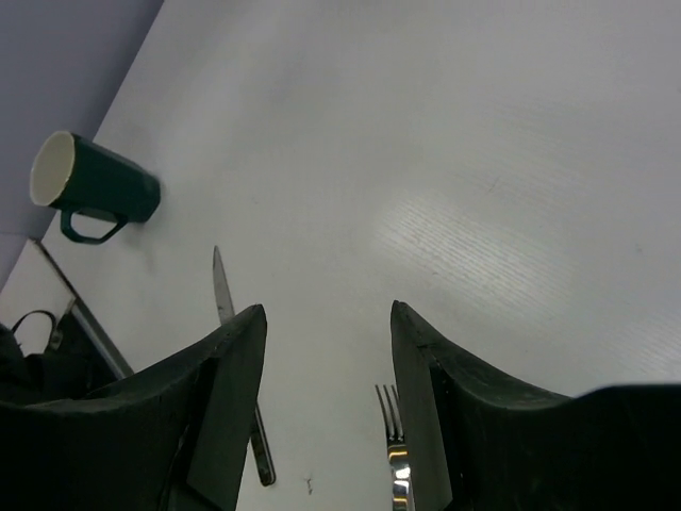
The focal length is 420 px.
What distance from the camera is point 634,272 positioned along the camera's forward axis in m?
0.252

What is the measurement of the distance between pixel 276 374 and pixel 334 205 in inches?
6.18

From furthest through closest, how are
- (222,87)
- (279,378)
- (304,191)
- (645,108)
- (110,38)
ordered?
(110,38)
(222,87)
(304,191)
(279,378)
(645,108)

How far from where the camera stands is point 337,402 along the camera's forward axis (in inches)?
13.16

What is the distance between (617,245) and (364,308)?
18.0cm

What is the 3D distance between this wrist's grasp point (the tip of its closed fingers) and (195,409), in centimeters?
7.6

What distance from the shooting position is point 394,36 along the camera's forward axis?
375 mm

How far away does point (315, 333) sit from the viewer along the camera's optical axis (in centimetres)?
35.8

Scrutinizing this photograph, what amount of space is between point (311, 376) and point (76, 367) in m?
0.303

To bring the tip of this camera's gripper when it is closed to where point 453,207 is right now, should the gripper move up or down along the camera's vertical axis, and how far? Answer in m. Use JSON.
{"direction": "up", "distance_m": 0.058}

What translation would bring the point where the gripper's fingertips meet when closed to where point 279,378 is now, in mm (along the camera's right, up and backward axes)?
(-50, -86, -219)

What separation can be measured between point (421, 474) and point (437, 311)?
224mm

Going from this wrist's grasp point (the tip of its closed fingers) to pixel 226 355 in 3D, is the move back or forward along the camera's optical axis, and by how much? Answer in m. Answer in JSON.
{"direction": "back", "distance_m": 0.052}

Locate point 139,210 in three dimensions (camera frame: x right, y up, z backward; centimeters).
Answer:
(-23.6, 5.6, -48.7)

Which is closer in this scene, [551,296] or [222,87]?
[551,296]

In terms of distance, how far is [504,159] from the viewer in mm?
304

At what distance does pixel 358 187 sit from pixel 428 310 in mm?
123

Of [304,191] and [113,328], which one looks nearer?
[304,191]

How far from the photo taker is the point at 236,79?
481 mm

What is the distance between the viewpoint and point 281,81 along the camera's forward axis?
440mm

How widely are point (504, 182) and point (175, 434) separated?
0.939ft

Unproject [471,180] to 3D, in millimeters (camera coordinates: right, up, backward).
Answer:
(96, 58, -313)

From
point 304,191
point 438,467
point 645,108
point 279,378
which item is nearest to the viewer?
point 438,467

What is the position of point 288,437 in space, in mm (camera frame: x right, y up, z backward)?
(-45, -149, -351)

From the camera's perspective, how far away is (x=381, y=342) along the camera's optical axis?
0.327m

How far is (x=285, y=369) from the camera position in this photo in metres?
0.366

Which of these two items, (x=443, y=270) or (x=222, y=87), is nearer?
(x=443, y=270)
